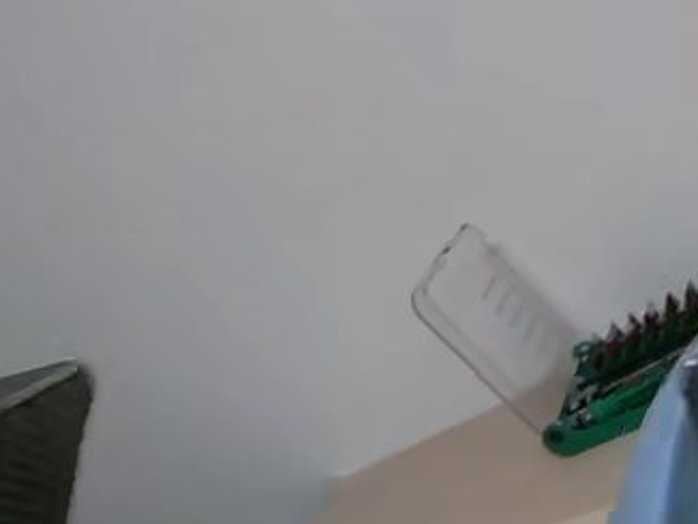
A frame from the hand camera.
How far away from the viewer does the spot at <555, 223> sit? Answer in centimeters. Its depth is about 65.7 centimeters.
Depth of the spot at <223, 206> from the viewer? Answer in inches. Around 30.6 inches.
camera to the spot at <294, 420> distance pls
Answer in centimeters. The depth is 87.7 centimeters.
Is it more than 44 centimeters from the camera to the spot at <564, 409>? Yes
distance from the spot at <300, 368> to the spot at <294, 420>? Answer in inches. approx 2.8 inches
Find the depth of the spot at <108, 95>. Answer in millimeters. It's about 769 millimeters away.
